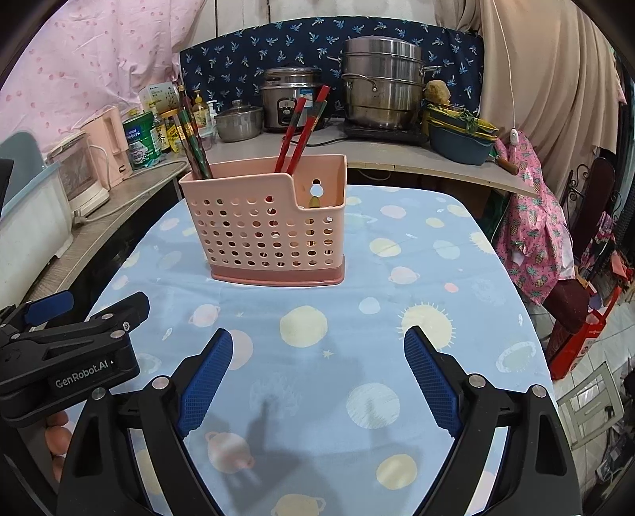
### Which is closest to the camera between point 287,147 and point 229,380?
point 229,380

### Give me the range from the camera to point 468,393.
about 6.6 cm

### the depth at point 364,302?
about 28.5 cm

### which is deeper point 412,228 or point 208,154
point 208,154

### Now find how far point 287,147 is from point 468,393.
about 27.5 cm

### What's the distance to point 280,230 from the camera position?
about 25.9 cm

